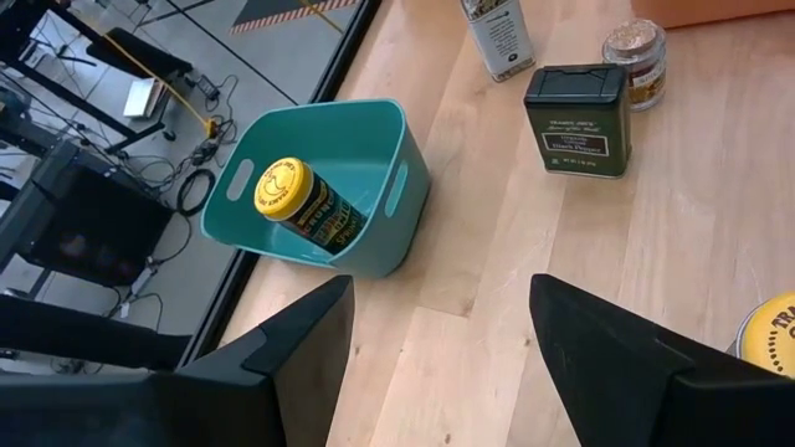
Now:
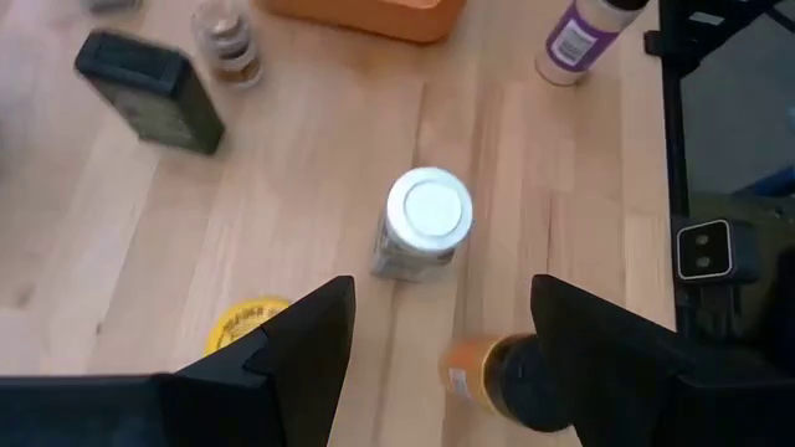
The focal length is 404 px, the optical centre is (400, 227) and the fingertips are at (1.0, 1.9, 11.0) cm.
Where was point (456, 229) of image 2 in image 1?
out of view
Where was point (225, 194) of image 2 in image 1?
[641, 211]
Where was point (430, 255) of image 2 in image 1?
out of view
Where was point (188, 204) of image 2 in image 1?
[602, 224]
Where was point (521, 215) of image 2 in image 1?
out of view
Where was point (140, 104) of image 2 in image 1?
[568, 128]
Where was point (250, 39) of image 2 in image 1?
[663, 51]
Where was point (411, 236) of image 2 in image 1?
out of view
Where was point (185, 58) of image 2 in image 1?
[624, 70]
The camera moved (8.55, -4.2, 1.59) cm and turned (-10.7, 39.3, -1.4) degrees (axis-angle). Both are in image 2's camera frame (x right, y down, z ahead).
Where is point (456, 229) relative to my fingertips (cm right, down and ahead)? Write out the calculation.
Match in image 1: out of view, so can't triangulate
Depth by eye ≈ 20.1 cm
Right of the camera = (x − centre x) × depth ÷ focal length = (456 − 400) × 20.1 ÷ 404 = 2.8 cm
Down from the camera = (y − centre y) × depth ÷ focal length = (229 − 227) × 20.1 ÷ 404 = 0.1 cm
Offset = (right, down, depth) − fingertips = (2.8, 0.1, 20.1) − (1.0, 1.9, 11.0) = (1.8, -1.8, 9.1) cm
Between the fingers? no
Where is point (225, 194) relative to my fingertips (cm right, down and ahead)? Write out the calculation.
Match in image 1: (641, 211)
Lens distortion: small
Corrected for the turn = (641, 211) rotated by (10.7, -39.3, 1.4) degrees = (342, 140)
Shift in x = 342 − 225 = 117 px
Pixels from centre = 342 − 400 = -58 px
Depth = (focal length × move right − pixels from centre × move ahead) ÷ shift = (404 × 8.55 − (-58) × 1.59) ÷ 117 = (3454.2 − (-92.22)) ÷ 117 = 3546.42 ÷ 117 = 30.3 cm
Right of the camera = (x − centre x) × depth ÷ focal length = (225 − 400) × 30.3 ÷ 404 = -13.1 cm
Down from the camera = (y − centre y) × depth ÷ focal length = (194 − 227) × 30.3 ÷ 404 = -2.5 cm
Offset = (right, down, depth) − fingertips = (-13.1, -2.5, 30.3) − (1.0, 1.9, 11.0) = (-14.1, -4.4, 19.3) cm
Between the fingers? no
